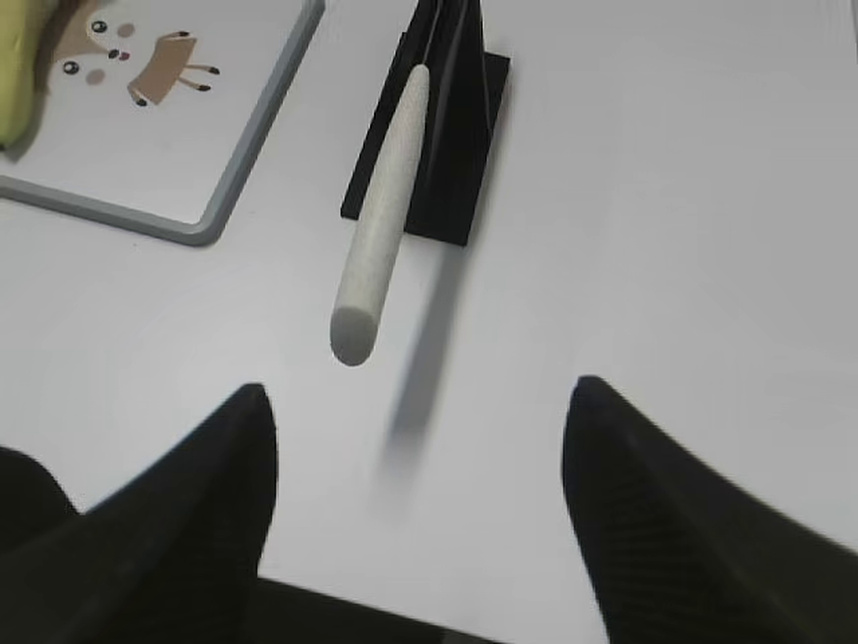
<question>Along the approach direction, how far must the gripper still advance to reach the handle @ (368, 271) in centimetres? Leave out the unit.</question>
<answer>13.1</answer>
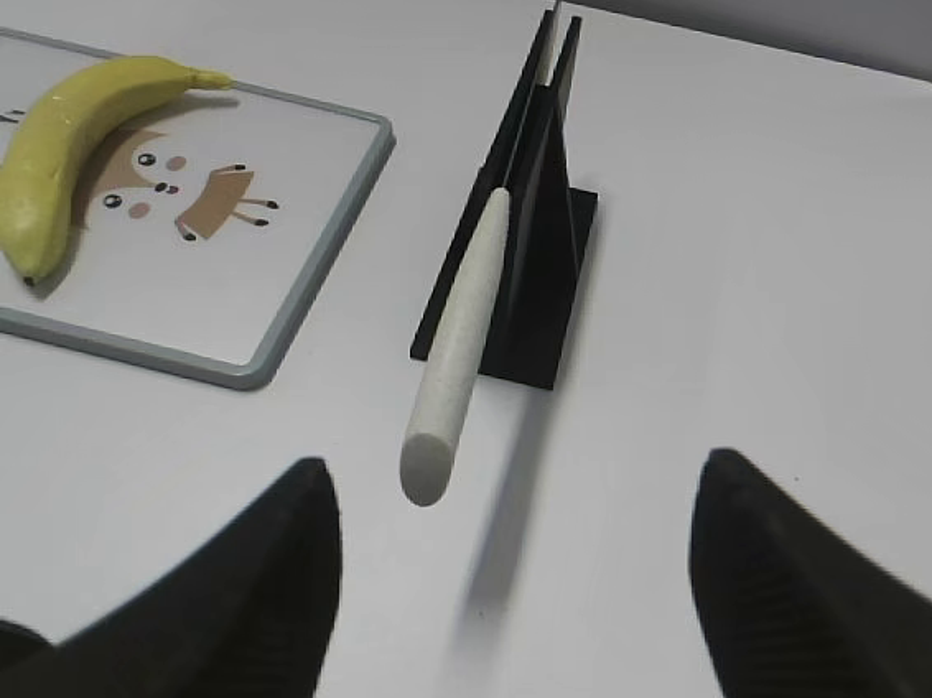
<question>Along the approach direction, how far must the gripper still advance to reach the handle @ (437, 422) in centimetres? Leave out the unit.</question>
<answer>13.9</answer>
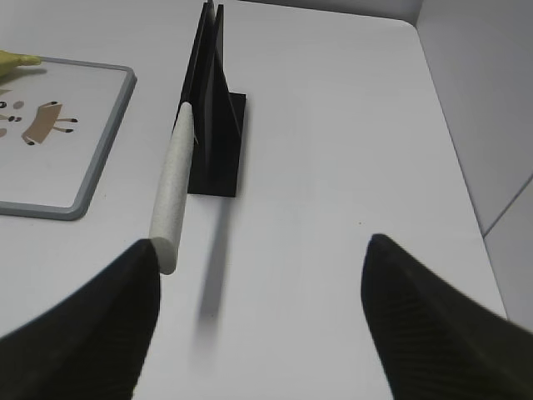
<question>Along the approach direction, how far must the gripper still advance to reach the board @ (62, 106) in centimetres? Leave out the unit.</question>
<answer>36.3</answer>
